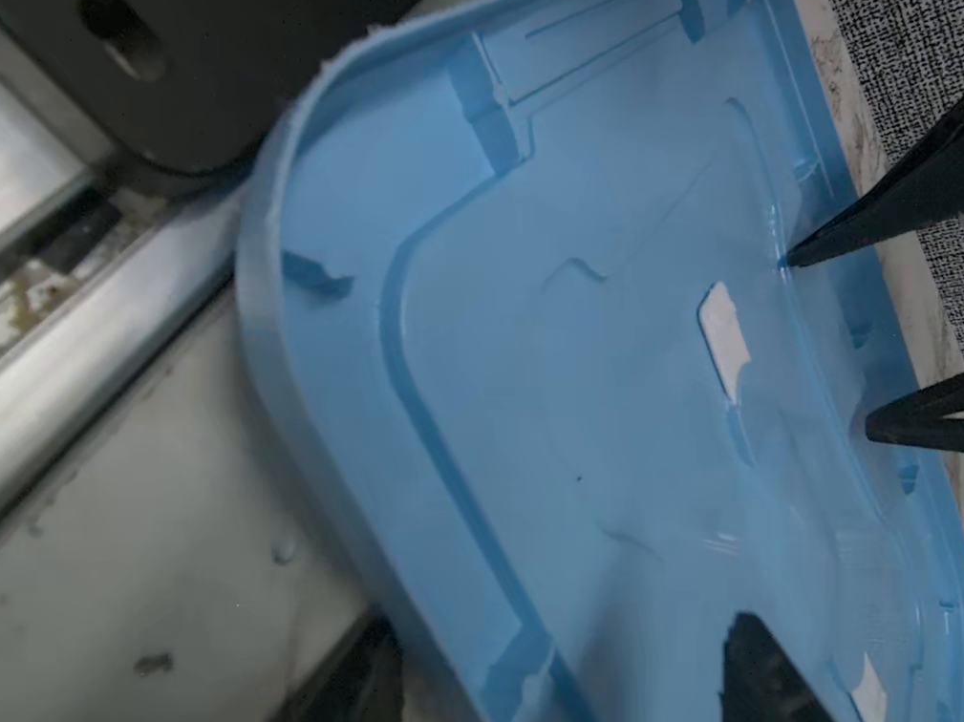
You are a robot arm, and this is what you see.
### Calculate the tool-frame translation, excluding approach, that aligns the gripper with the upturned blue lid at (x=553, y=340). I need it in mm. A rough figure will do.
right 2 millimetres, then up 24 millimetres

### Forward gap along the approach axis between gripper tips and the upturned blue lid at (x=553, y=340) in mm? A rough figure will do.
47 millimetres

